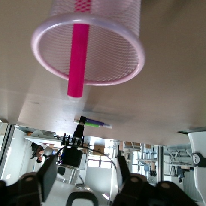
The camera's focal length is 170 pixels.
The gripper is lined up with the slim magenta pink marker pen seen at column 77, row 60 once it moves 0.7 centimetres to the left and 9.8 centimetres up.
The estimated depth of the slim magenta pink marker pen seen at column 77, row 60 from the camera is 13.6 centimetres.
